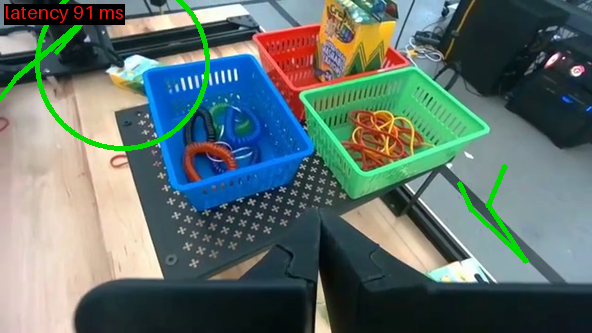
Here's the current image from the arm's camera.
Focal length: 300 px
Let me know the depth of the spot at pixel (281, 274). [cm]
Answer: 6.1
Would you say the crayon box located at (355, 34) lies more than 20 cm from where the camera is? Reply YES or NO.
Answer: YES.
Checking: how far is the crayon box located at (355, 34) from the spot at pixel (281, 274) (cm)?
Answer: 29.7
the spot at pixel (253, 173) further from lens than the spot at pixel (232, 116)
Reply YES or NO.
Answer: NO.
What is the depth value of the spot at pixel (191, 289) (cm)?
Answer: 3.4
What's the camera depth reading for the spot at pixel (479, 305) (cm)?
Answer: 3.4
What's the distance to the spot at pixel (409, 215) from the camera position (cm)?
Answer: 44.3
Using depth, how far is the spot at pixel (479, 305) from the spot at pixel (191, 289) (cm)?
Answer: 3.3
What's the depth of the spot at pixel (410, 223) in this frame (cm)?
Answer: 43.8
